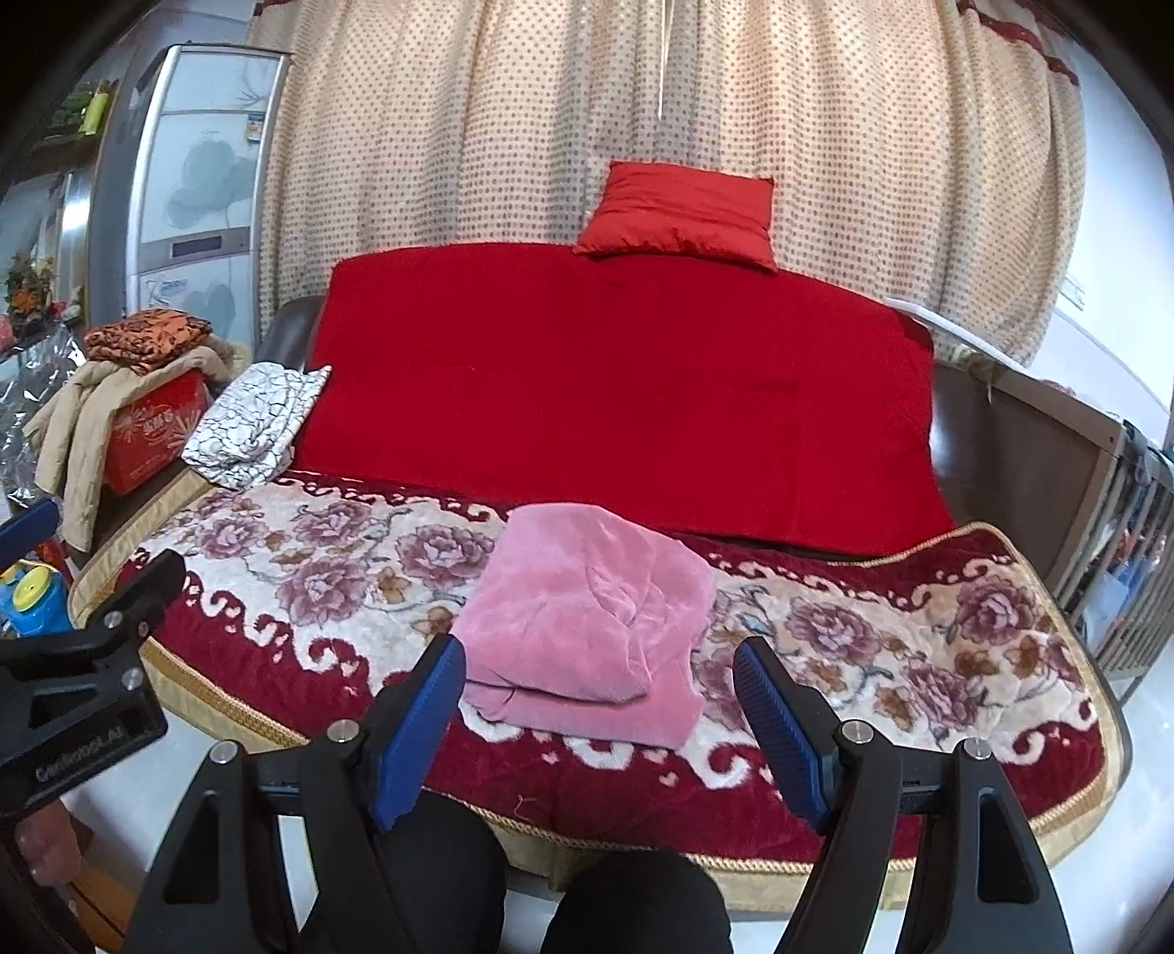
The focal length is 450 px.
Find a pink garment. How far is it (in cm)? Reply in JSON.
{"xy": [587, 616], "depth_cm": 35.6}
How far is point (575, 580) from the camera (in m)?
0.423
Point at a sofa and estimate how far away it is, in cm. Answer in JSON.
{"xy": [219, 587], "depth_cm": 44.9}
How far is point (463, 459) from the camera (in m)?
0.780
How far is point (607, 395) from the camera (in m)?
0.775
